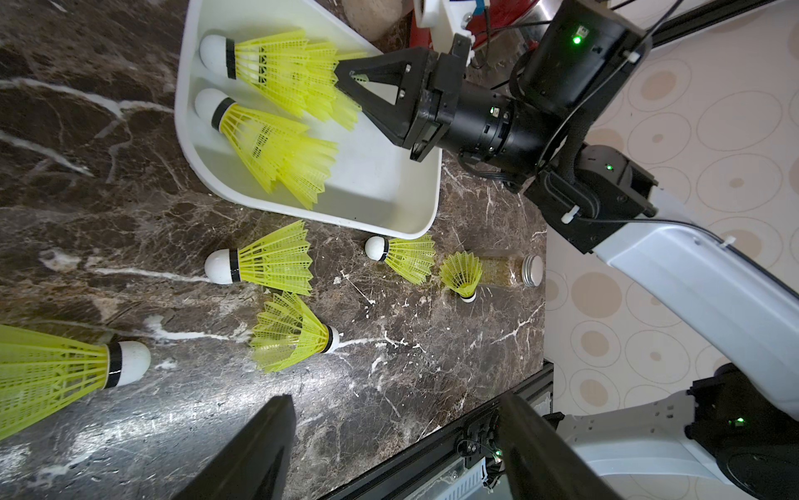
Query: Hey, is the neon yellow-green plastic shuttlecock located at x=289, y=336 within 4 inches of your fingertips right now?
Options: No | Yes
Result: No
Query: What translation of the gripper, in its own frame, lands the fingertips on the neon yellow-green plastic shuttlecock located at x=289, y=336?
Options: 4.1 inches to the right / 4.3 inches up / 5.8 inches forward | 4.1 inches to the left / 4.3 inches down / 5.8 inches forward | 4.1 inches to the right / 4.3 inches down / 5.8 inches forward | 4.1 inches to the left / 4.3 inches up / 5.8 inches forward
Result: 4.1 inches to the left / 4.3 inches down / 5.8 inches forward
